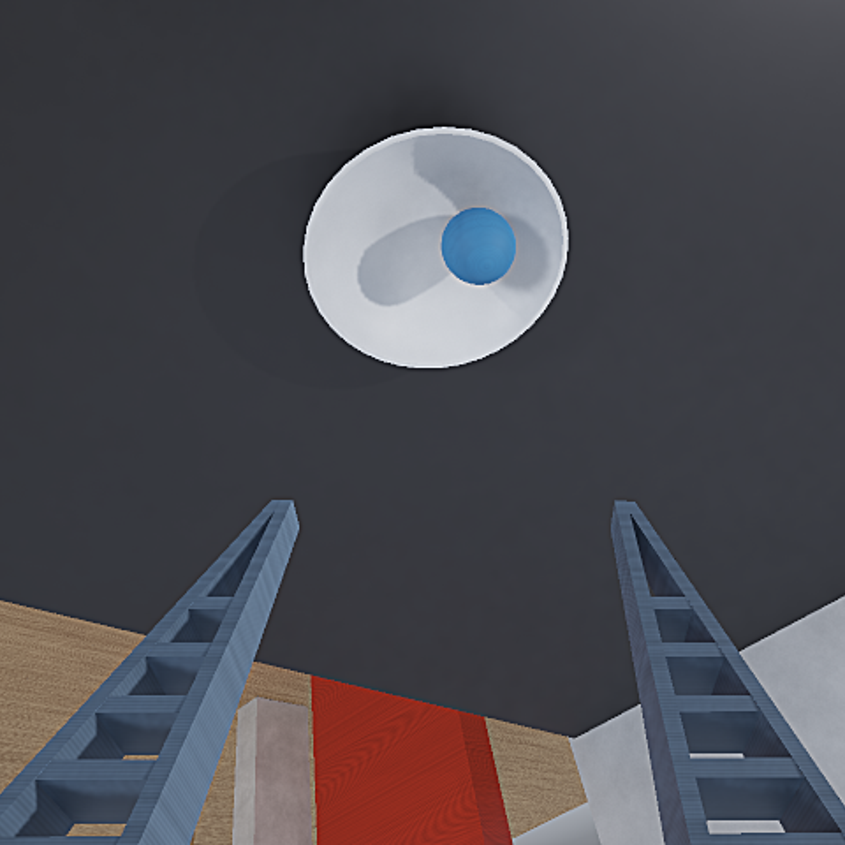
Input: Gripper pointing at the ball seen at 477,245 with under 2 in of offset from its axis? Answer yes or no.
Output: yes
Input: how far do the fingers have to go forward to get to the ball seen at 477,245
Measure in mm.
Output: 238 mm
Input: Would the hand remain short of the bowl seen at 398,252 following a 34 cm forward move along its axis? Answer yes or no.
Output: no
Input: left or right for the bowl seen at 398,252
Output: left
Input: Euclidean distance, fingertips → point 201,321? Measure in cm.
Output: 31.5 cm
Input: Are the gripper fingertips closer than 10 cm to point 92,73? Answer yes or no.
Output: no
